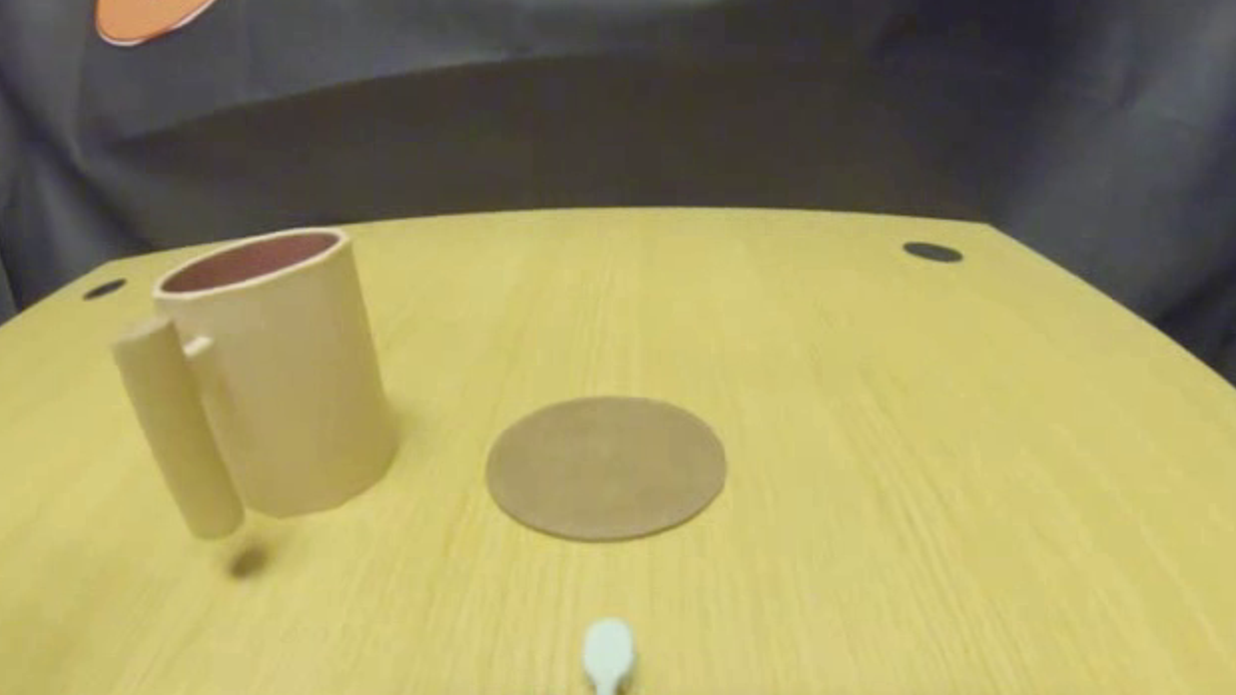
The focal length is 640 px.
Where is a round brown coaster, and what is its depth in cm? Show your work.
Location: (604, 466)
Edges: (486, 469), (727, 469)
Span in the image = 727 - 486 = 241 px
True span ≈ 9.3 cm
Depth = focal length · true span / span in the image = 640 · 9.3 / 241 = 24.7 cm
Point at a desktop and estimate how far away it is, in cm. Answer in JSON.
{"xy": [919, 534], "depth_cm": 20.4}
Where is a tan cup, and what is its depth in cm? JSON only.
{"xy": [282, 374], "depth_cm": 18.8}
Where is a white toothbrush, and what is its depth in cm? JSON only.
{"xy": [606, 676], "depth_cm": 15.6}
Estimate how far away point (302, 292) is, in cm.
18.1
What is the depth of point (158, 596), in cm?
18.5
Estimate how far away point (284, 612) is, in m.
0.182
